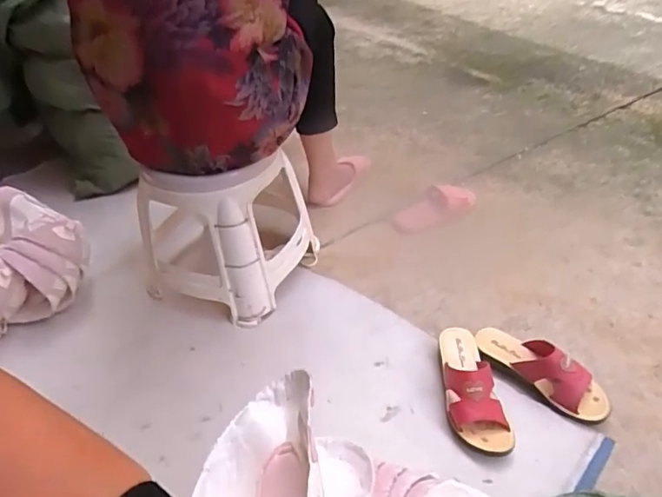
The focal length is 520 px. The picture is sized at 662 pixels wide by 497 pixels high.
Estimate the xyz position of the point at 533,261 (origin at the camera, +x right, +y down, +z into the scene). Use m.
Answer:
(0.437, 0.027, 1.120)

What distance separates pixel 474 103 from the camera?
1685mm

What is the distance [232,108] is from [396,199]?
672 millimetres

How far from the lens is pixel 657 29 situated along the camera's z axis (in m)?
2.12

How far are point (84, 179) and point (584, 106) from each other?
58.59 inches

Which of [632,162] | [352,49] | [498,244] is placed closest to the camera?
[498,244]

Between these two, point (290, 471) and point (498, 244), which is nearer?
point (290, 471)

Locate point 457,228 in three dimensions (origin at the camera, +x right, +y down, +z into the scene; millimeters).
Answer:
(301, -49, 1239)

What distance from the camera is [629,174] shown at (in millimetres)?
1360

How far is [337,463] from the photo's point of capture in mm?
578

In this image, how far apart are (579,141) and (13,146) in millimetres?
1679

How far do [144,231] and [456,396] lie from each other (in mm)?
632

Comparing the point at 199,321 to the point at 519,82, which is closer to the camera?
the point at 199,321

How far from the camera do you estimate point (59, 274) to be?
98.0 centimetres

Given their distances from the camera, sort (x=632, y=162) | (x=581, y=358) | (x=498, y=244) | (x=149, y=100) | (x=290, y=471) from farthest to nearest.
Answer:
(x=632, y=162) > (x=498, y=244) > (x=581, y=358) > (x=149, y=100) > (x=290, y=471)

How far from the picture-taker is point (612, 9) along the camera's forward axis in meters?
2.38

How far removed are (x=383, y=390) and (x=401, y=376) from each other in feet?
0.13

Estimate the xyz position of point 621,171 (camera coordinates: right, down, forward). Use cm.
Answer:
(76.7, -20.3, 137.4)

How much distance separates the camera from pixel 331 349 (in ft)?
3.09

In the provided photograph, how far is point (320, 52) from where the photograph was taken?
42.93 inches

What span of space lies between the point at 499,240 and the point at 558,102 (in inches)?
28.93

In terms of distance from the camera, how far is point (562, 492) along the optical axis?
2.388 feet

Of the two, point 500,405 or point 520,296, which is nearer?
point 500,405
